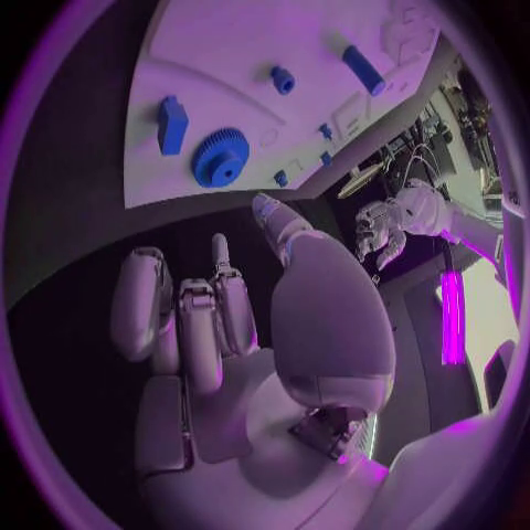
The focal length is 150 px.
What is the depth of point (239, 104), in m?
0.095
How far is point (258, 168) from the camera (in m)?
0.206
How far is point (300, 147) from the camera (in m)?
0.208
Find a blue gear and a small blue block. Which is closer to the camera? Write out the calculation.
Blue gear: at (221, 157), depth ≈ 12.1 cm
Small blue block: at (171, 122), depth ≈ 5.8 cm
Depths: 5.8 < 12.1
Answer: small blue block
